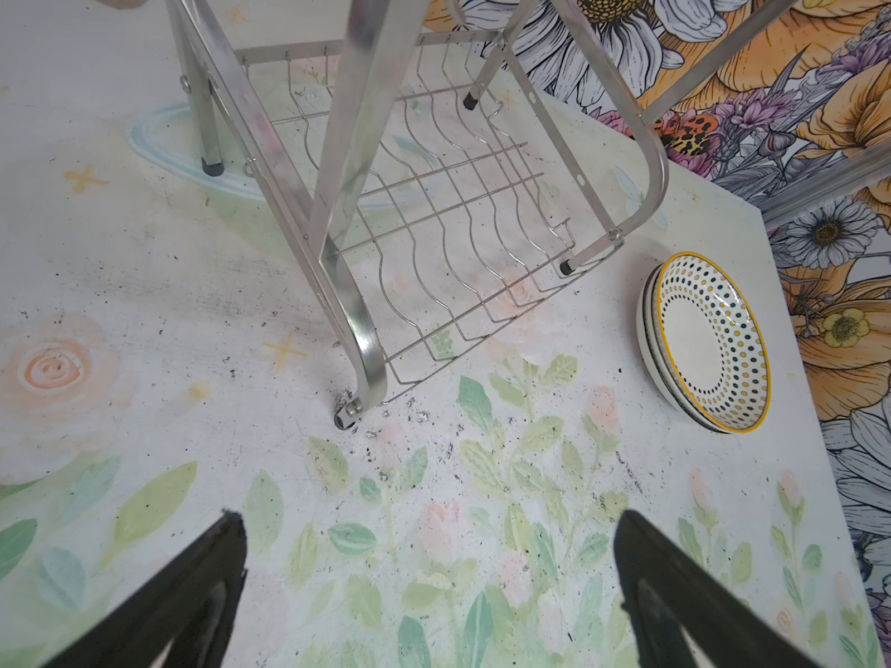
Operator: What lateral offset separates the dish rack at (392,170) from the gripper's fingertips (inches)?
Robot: 1.7 inches to the left
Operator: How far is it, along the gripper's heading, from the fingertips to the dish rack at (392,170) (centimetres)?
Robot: 35.2 centimetres
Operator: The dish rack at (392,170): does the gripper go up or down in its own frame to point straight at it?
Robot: up
